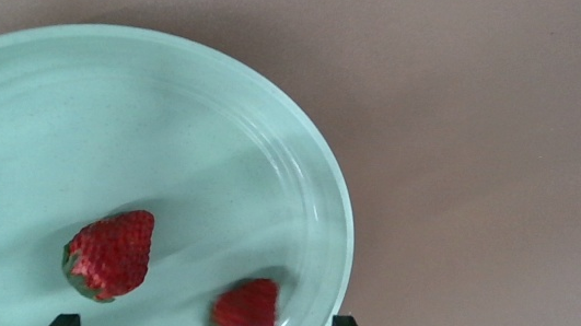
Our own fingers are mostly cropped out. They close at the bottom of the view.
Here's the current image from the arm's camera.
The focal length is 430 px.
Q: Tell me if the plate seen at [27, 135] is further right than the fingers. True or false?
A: false
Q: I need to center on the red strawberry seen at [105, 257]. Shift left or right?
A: left
